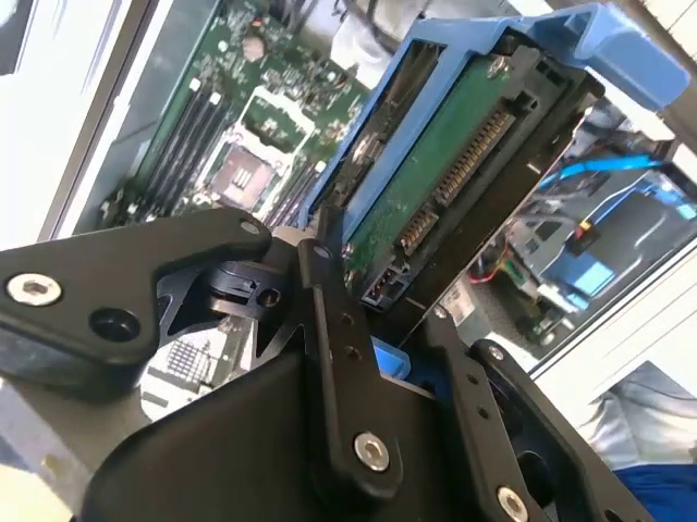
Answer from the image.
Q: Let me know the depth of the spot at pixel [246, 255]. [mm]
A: around 101 millimetres
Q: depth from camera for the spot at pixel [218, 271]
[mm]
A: around 100 millimetres
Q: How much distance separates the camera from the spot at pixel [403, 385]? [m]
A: around 0.095 metres
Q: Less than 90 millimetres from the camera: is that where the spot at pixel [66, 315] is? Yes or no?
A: yes
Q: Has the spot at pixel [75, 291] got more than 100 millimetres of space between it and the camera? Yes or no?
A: no
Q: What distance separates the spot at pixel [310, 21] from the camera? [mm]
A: around 396 millimetres
